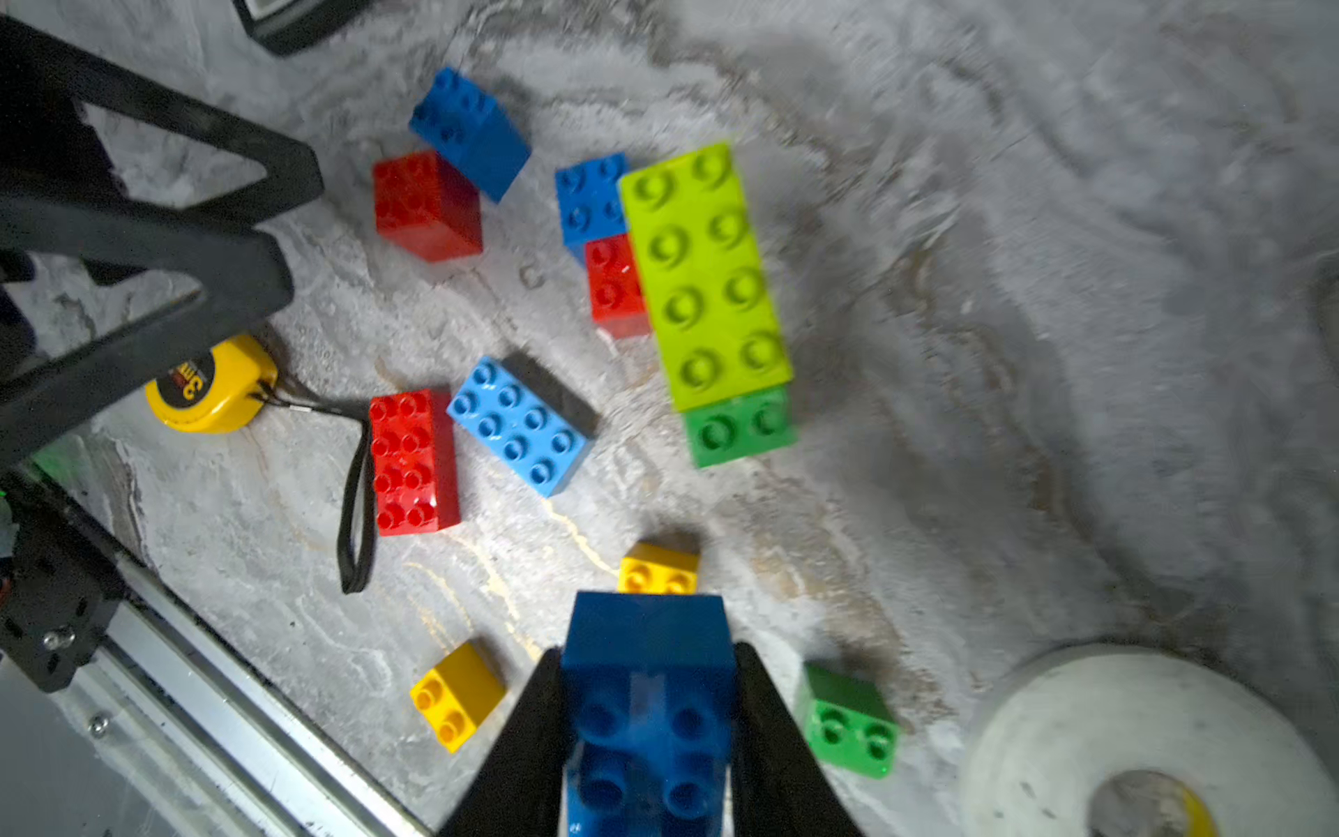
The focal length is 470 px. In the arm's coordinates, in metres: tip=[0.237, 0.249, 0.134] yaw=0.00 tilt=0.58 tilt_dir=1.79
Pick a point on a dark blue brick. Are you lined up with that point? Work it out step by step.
Dark blue brick: at (648, 695)
Where the gripper would land: (652, 677)
Gap right in the picture ≈ 0.001 m
Gap up in the picture ≈ 0.002 m
Picture right, in the arm's axes = (cos(yaw), sin(yaw)) = (cos(0.00), sin(0.00)) = (1.000, 0.000)
Picture up, in the arm's axes = (-sin(yaw), cos(yaw)) = (0.000, 1.000)
Move = gap right · picture right + gap up · picture up = 0.001 · (1.000, 0.000) + 0.002 · (0.000, 1.000) = (0.001, 0.002) m
Target = tip + move = (0.237, 0.249) + (0.001, 0.002) = (0.238, 0.251) m
Distance to move = √(0.001² + 0.002²) = 0.002 m
Lined up (within 0.02 m)? 0.002 < 0.02, so yes
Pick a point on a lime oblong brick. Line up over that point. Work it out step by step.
Lime oblong brick: at (702, 275)
Where the gripper would land: (652, 677)
Gap right in the picture ≈ 0.010 m
Gap up in the picture ≈ 0.087 m
Picture right, in the arm's axes = (cos(yaw), sin(yaw)) = (cos(0.00), sin(0.00)) = (1.000, 0.000)
Picture up, in the arm's axes = (-sin(yaw), cos(yaw)) = (0.000, 1.000)
Move = gap right · picture right + gap up · picture up = 0.010 · (1.000, 0.000) + 0.087 · (0.000, 1.000) = (0.010, 0.087) m
Target = tip + move = (0.237, 0.249) + (0.010, 0.087) = (0.247, 0.336) m
Distance to move = √(0.010² + 0.087²) = 0.088 m
Lined up already (within 0.02 m)? 0.088 ≥ 0.02, so no
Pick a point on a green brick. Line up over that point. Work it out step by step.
Green brick: at (738, 428)
Where the gripper would land: (652, 677)
Gap right in the picture ≈ 0.019 m
Gap up in the picture ≈ 0.050 m
Picture right, in the arm's axes = (cos(yaw), sin(yaw)) = (cos(0.00), sin(0.00)) = (1.000, 0.000)
Picture up, in the arm's axes = (-sin(yaw), cos(yaw)) = (0.000, 1.000)
Move = gap right · picture right + gap up · picture up = 0.019 · (1.000, 0.000) + 0.050 · (0.000, 1.000) = (0.019, 0.050) m
Target = tip + move = (0.237, 0.249) + (0.019, 0.050) = (0.256, 0.299) m
Distance to move = √(0.019² + 0.050²) = 0.053 m
Lined up already (within 0.02 m)? 0.053 ≥ 0.02, so no
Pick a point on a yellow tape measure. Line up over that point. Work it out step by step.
Yellow tape measure: at (211, 392)
Where the gripper would land: (652, 677)
Gap right in the picture ≈ -0.241 m
Gap up in the picture ≈ 0.072 m
Picture right, in the arm's axes = (cos(yaw), sin(yaw)) = (cos(0.00), sin(0.00)) = (1.000, 0.000)
Picture up, in the arm's axes = (-sin(yaw), cos(yaw)) = (0.000, 1.000)
Move = gap right · picture right + gap up · picture up = -0.241 · (1.000, 0.000) + 0.072 · (0.000, 1.000) = (-0.241, 0.072) m
Target = tip + move = (0.237, 0.249) + (-0.241, 0.072) = (-0.004, 0.321) m
Distance to move = √((-0.241)² + 0.072²) = 0.252 m
Lined up already (within 0.02 m)? 0.252 ≥ 0.02, so no
